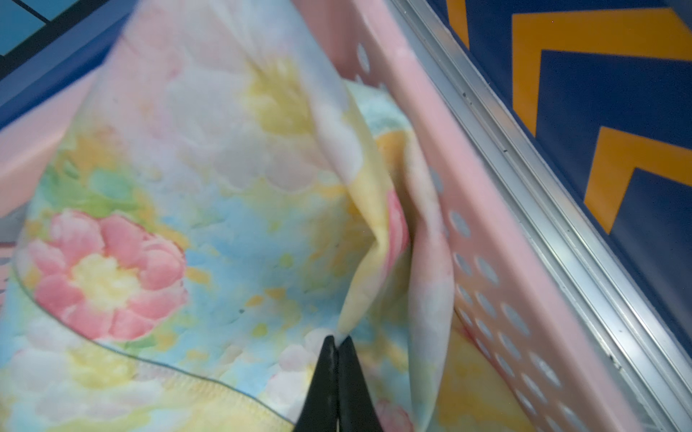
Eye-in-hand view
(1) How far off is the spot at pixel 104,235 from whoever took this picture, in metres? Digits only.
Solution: 0.072
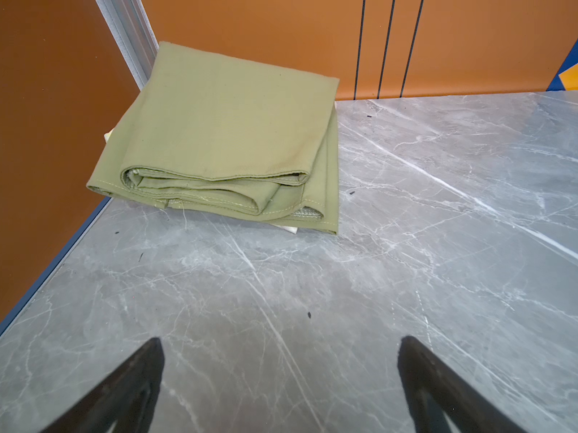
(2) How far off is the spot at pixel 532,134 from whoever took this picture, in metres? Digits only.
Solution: 0.280
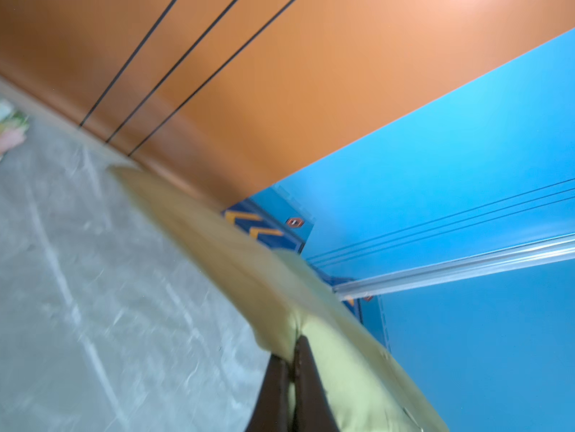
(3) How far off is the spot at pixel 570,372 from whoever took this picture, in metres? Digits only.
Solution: 0.544
